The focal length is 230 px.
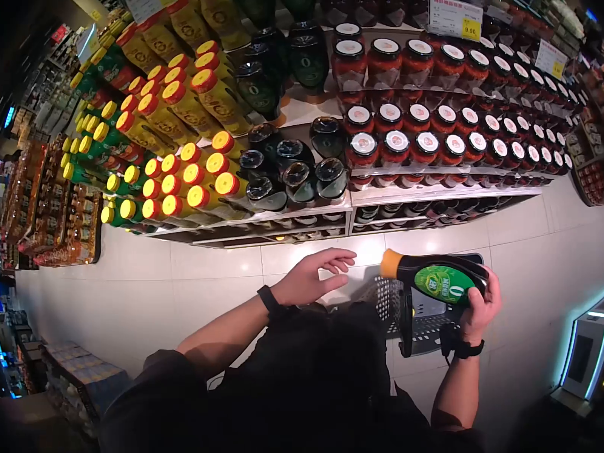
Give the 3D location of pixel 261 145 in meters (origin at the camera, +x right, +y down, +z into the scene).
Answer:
(-0.104, -0.203, 0.558)

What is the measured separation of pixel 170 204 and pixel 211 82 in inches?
12.43

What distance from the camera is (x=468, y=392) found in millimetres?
270

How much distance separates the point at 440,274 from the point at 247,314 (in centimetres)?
33.6

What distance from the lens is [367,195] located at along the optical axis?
665mm

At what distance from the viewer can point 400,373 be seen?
127.9 cm

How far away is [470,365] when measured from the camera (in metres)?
0.29

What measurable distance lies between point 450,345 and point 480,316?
11.7cm

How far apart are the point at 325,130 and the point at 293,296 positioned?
1.184 feet

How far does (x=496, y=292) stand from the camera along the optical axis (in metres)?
0.29

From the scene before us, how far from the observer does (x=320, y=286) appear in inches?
14.96

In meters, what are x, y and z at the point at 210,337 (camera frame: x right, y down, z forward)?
(-0.156, 0.184, 0.339)

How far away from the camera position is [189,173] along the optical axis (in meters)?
0.53

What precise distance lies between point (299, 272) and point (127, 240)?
7.563 ft

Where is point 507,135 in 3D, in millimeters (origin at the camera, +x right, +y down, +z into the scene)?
(564, -263, 423)

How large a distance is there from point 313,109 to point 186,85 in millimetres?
331

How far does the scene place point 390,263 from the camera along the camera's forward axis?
40.3 centimetres

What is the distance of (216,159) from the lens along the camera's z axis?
20.16 inches
